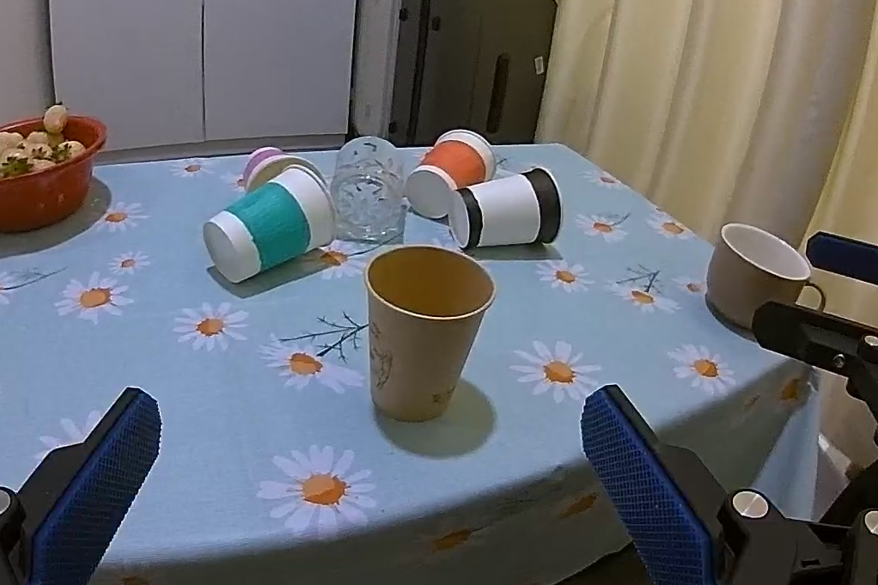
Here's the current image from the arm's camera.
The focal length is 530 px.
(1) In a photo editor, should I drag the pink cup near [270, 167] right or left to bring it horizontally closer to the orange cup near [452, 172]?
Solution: right
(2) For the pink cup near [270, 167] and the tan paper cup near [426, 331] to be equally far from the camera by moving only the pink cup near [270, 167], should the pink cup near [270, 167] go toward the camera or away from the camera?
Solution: toward the camera
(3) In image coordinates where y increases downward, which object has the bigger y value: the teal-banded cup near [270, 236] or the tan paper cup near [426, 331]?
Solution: the tan paper cup
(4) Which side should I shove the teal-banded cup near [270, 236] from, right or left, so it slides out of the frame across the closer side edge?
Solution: right
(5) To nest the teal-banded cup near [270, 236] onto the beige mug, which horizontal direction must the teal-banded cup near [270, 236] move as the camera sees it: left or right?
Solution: right
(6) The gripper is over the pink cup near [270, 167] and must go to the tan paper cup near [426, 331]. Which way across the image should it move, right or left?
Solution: right
